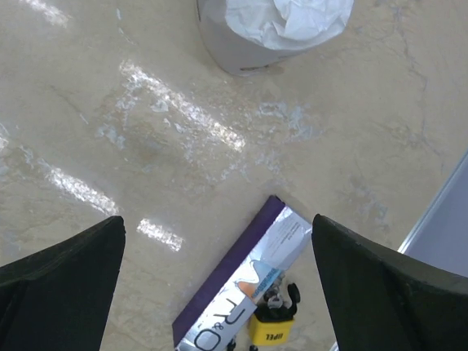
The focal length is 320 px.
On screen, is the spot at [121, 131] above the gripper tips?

yes

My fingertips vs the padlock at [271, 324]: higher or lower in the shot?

higher

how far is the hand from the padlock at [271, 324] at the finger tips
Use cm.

25.6 centimetres

